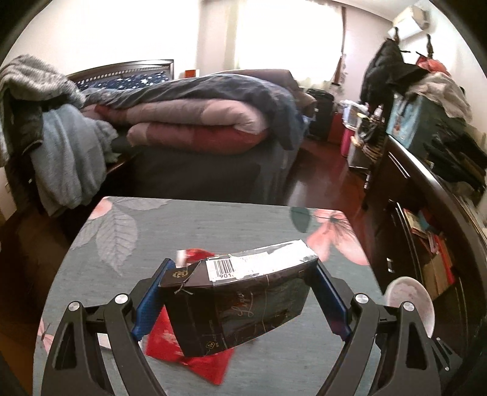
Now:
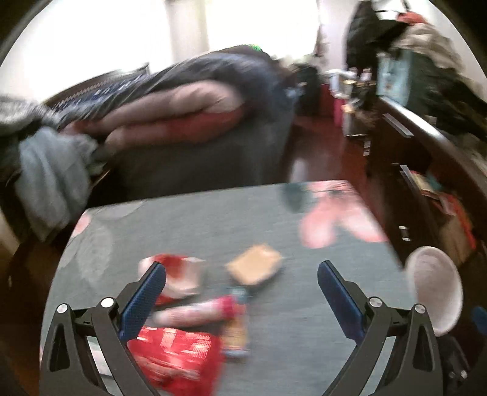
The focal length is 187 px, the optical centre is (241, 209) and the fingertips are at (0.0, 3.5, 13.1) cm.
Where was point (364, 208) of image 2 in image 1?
[357, 236]
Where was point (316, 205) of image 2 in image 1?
[318, 228]
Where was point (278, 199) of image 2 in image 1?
[289, 219]
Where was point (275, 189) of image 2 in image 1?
[288, 210]
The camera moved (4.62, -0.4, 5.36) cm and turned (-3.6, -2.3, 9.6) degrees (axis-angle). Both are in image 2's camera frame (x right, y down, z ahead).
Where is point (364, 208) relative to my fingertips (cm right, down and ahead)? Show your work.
Match in image 1: (357, 236)
Lens distortion: too large to triangulate
Depth by eye: about 26.8 cm
Right of the camera: about 21.1 cm
Down from the camera: about -0.2 cm
Offset = (right, down, depth) - fingertips = (21.1, -0.2, 26.8) - (0.0, 3.5, 13.1) = (21.1, -3.7, 13.7) cm
Between the fingers? no
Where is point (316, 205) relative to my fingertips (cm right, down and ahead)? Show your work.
Match in image 1: (318, 228)
Lens distortion: too large to triangulate
Depth by eye: about 28.0 cm
Right of the camera: about 11.9 cm
Down from the camera: about -0.6 cm
Offset = (right, down, depth) - fingertips = (11.9, -0.6, 28.0) - (0.0, 3.5, 13.1) = (11.9, -4.1, 14.9) cm
Between the fingers? no
